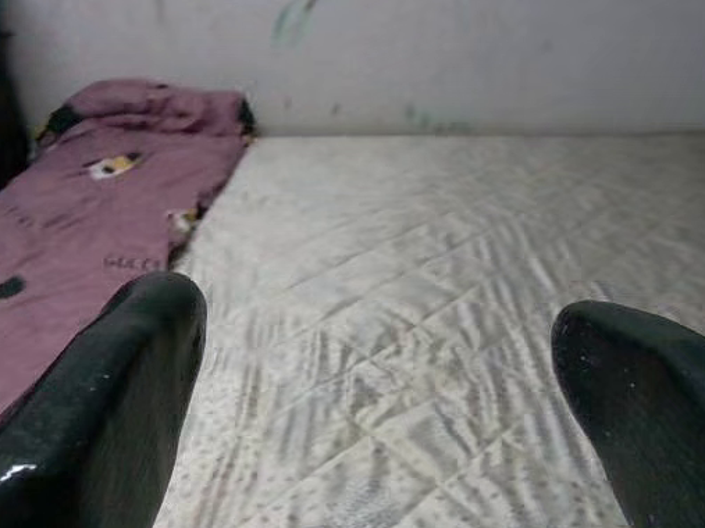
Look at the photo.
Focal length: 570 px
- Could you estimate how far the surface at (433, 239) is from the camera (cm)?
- ~90.3 centimetres
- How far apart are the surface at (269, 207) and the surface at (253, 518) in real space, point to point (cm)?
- ~62.2 centimetres
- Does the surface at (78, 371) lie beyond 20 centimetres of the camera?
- no
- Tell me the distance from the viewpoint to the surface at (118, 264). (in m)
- ~0.815 metres
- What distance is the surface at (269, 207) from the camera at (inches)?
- ~39.8 inches
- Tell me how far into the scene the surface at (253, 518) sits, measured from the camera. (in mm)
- ~482 millimetres
